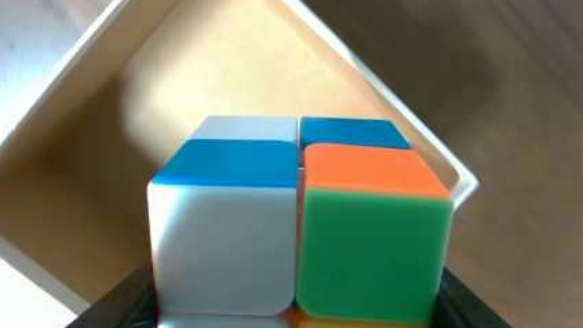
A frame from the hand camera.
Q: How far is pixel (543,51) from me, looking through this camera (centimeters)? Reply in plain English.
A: The camera's distance to pixel (543,51) comes out to 31.3 centimeters.
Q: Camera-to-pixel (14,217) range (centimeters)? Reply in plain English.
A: The depth of pixel (14,217) is 23.9 centimeters.
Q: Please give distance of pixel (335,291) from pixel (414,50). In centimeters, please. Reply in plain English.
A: The straight-line distance between pixel (335,291) and pixel (414,50) is 26.0 centimeters.
